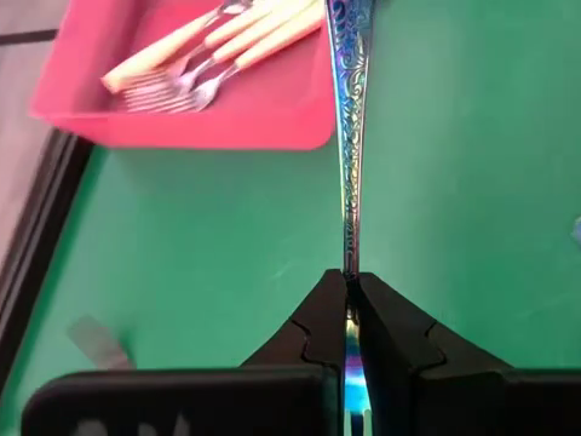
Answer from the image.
[request] Looking at this photo, what's the depth of the pink bin at (275, 115)?
[reply] About 9.9 in.
[request] Find the distance between the surface at (339, 359) and the camera.
[reply] About 2.4 in.
[request] Hey, which is nearer the camera, the surface at (352, 200) or the surface at (447, 253)?
[reply] The surface at (352, 200).
[request] Could you estimate how far the surface at (370, 327) is from the camera?
[reply] About 3.2 in.
[request] Tell me how far into the scene the surface at (289, 300) sits, measured from the camera.
[reply] About 10.9 in.
[request] Tell me how far into the scene the surface at (110, 160) sits, measured from the camera.
[reply] About 15.1 in.
